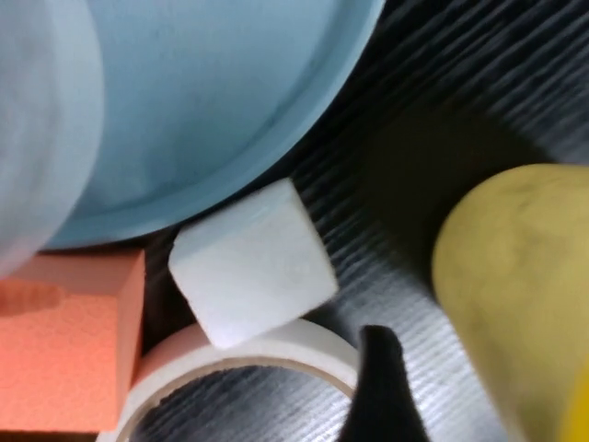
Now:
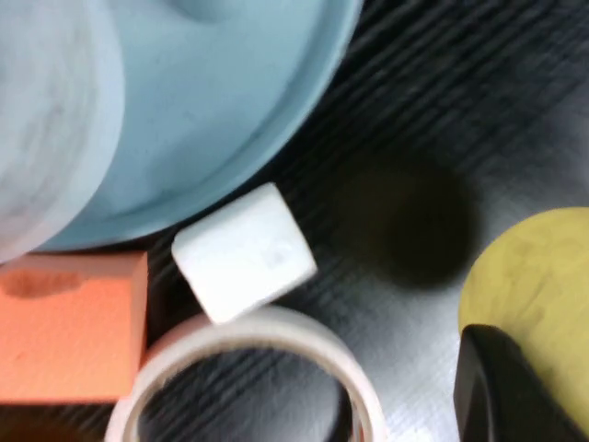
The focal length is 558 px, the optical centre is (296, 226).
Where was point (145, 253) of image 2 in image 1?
[143, 253]
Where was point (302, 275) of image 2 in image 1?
[321, 300]
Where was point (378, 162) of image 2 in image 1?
[419, 157]
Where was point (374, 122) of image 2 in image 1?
[418, 108]
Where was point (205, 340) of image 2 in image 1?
[206, 360]
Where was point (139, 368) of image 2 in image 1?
[130, 386]
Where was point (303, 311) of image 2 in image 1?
[320, 323]
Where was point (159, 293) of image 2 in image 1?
[157, 296]
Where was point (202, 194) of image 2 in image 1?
[209, 190]
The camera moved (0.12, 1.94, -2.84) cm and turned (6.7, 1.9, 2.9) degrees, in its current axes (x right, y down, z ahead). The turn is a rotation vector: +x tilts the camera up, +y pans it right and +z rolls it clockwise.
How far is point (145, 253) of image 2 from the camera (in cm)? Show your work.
Match in image 1: (143, 253)
Lens distortion: small
Without the rotation = (143, 253) rotated by (-6.7, -1.9, -2.9) degrees = (124, 328)
Shift in y = 328 - 253 = 75 px
Pixels from centre = 328 - 226 = 102 px
Depth = (focal length · move down - pixels from centre · move ahead) / shift = (558 · 1.94 - 102 · (-2.84)) / 75 = (1082.52 - (-289.68)) / 75 = 1372.2 / 75 = 18.3 cm
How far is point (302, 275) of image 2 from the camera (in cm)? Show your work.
Match in image 1: (321, 300)
Lens distortion: small
Without the rotation = (321, 300) rotated by (-6.7, -1.9, -2.9) degrees = (308, 367)
Shift in y = 367 - 275 = 92 px
Pixels from centre = 367 - 226 = 141 px
Depth = (focal length · move down - pixels from centre · move ahead) / shift = (558 · 1.94 - 141 · (-2.84)) / 92 = (1082.52 - (-400.44)) / 92 = 1482.96 / 92 = 16.1 cm
